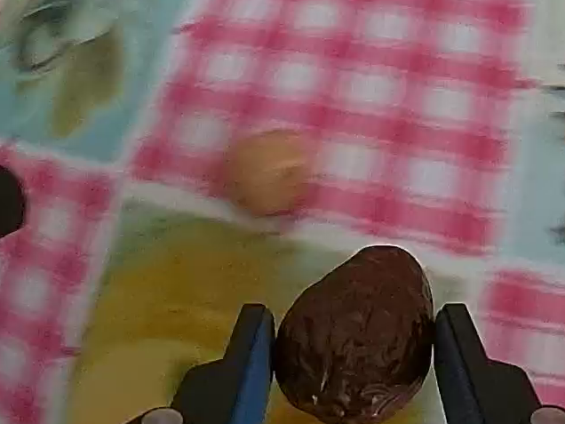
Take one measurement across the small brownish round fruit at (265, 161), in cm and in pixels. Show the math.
Actual size ~ 2.5 cm
Endpoints: (261, 218), (268, 130)
Size in pixels = sqrt((268 - 261)**2 + (218 - 130)**2) = 88 px
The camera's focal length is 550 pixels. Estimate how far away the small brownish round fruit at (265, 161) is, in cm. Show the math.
Distance = focal length * actual size / size in pixels = 550 * 2.5 / 88 = 15.6 cm
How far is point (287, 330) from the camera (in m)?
0.118
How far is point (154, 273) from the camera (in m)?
0.165
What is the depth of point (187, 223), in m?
0.170
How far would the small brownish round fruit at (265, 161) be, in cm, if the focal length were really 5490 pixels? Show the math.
Distance = focal length * actual size / size in pixels = 5490 * 2.5 / 88 = 156.0 cm
